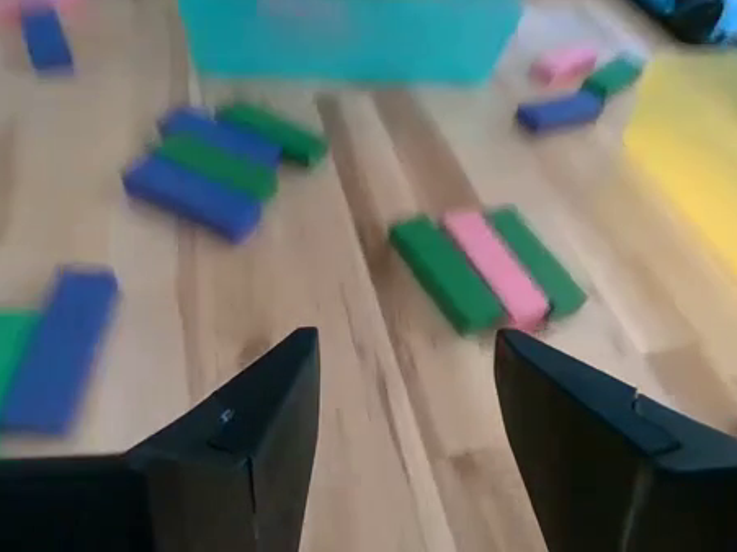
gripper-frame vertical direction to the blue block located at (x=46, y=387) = down
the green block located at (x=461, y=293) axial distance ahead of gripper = 15 centimetres
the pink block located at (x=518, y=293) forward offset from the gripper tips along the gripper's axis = 16 centimetres
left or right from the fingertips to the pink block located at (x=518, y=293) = right
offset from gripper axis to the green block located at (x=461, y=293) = 3 centimetres right, then 6 centimetres down
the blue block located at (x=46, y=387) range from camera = 21 centimetres
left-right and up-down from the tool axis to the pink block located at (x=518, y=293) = 7 centimetres right, then 6 centimetres down
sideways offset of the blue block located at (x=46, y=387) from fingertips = 14 centimetres left
